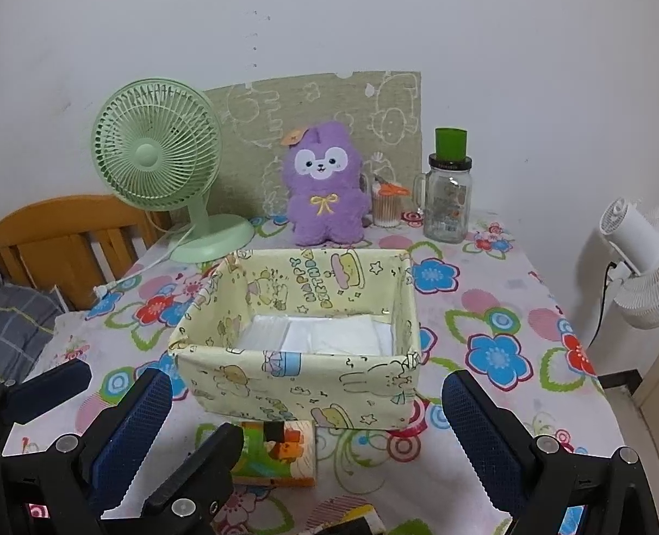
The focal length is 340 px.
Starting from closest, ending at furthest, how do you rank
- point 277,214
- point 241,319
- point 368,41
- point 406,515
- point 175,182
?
point 406,515 → point 241,319 → point 175,182 → point 368,41 → point 277,214

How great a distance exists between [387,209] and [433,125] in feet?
0.627

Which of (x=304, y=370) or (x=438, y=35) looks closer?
(x=304, y=370)

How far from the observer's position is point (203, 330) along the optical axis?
28.7 centimetres

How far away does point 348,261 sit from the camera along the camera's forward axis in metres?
0.351

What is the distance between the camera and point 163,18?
47.5cm

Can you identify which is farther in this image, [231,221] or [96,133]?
[231,221]

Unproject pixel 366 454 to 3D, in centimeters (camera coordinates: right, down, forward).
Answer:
(3.4, 15.8, 25.1)

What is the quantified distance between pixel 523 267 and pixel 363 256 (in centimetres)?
29.9

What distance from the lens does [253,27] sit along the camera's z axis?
497 mm

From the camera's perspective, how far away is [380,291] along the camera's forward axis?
0.360 metres

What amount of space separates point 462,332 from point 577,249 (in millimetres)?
567

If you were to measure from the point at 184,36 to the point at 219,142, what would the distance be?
30.7 cm

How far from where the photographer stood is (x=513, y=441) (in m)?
0.068

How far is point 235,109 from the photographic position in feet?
1.926

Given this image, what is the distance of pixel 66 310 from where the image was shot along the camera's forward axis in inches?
31.67

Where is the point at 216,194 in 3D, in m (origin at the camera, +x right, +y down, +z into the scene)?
(-0.242, -0.160, 0.685)

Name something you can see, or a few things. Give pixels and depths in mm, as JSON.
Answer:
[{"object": "pale yellow cartoon-print fabric box", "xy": [298, 373], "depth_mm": 229}]
